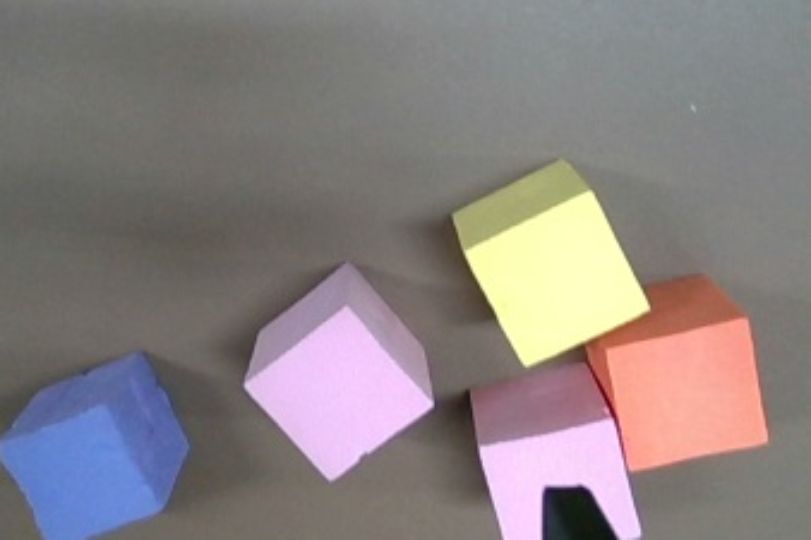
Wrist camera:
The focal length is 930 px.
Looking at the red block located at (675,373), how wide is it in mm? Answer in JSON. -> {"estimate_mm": 64}
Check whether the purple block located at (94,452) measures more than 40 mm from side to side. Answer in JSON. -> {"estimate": true}
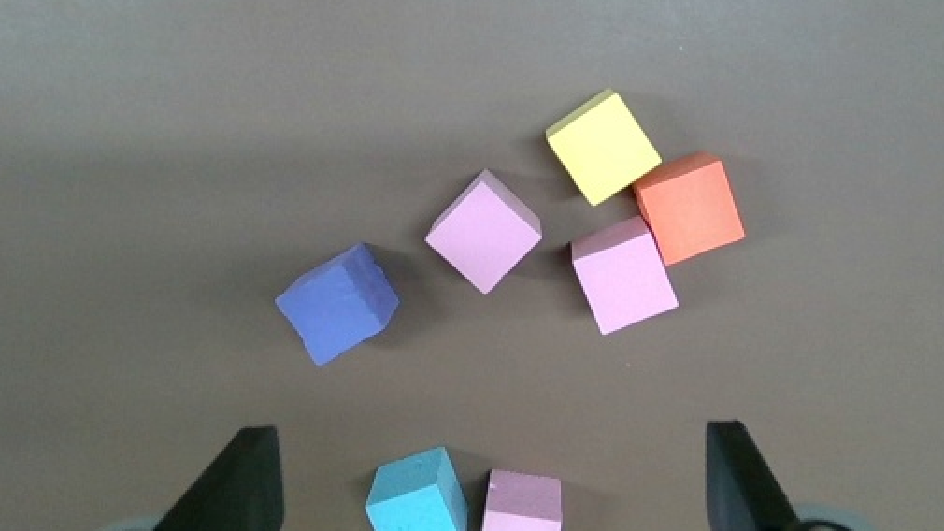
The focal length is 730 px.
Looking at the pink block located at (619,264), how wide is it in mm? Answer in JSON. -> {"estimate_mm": 58}
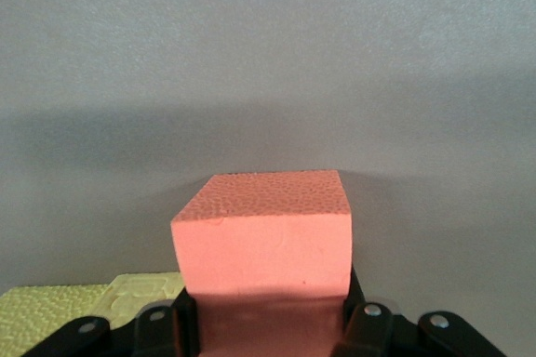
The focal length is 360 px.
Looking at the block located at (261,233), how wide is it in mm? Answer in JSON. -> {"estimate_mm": 59}
